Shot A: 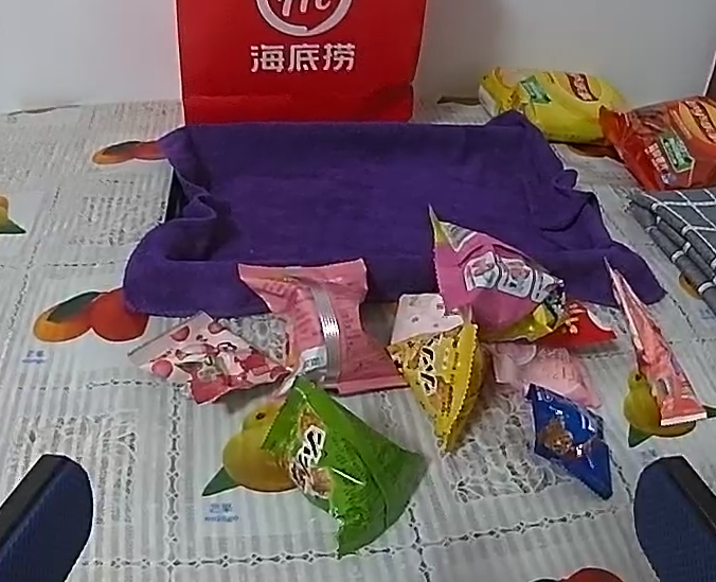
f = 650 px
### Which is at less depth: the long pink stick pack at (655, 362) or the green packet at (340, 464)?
The green packet

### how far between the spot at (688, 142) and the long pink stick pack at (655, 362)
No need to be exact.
32cm

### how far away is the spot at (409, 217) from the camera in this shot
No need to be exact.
53cm

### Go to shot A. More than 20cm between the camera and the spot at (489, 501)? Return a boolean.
True

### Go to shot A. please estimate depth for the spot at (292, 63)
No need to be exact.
57cm

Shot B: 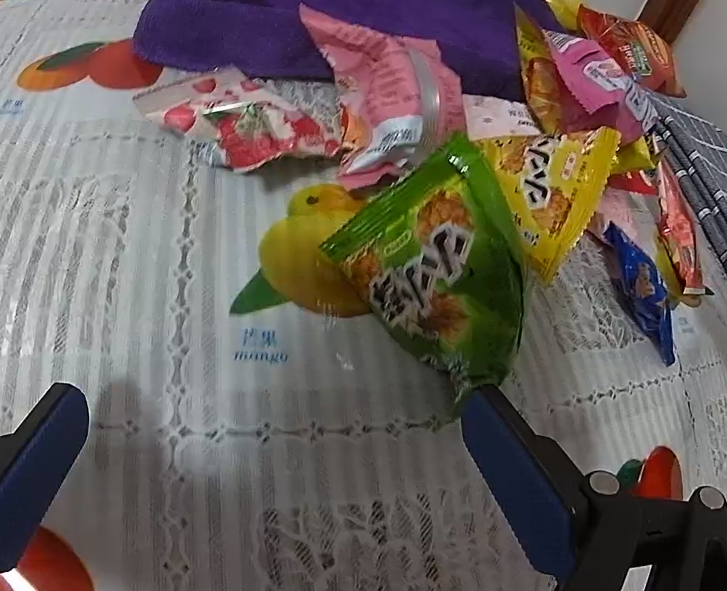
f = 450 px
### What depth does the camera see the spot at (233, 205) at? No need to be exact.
16cm

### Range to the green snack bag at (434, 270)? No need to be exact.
13cm

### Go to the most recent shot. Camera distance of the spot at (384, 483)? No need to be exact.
13cm

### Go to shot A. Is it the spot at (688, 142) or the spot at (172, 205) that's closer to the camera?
The spot at (172, 205)

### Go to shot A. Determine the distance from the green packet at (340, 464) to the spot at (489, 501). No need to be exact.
9cm

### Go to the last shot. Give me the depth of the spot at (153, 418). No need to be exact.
12cm

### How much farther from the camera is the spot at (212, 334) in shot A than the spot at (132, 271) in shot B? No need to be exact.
27cm

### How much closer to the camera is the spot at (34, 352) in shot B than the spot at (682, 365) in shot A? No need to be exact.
31cm

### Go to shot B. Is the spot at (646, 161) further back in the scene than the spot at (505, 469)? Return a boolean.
True

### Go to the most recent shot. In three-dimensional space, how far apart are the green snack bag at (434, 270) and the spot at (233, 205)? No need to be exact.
8cm

